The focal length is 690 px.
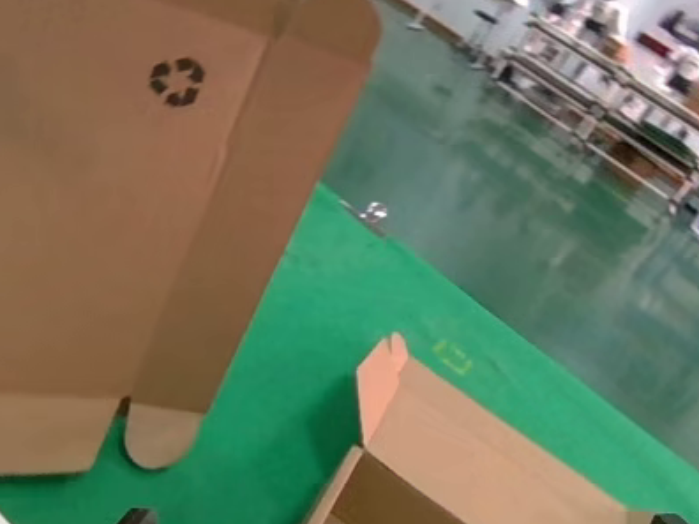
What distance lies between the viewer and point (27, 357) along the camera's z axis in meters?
0.330

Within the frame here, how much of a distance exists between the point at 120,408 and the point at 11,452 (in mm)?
64

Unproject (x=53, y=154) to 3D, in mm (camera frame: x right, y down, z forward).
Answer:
(-116, -42, 271)

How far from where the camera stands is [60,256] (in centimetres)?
30.3

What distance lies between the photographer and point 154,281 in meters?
0.334

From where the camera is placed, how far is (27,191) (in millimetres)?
277

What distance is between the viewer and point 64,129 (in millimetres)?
266

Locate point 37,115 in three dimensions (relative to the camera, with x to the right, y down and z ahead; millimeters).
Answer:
(-117, -55, 258)

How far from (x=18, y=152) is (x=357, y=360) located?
1.171 ft

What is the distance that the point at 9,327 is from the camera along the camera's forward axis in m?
0.315

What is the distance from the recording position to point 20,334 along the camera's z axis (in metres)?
0.321

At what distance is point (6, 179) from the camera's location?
0.269 m

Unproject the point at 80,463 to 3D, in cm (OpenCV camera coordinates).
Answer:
(-13.3, 10.0, 34.8)

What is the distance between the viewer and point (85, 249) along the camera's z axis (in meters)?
0.306
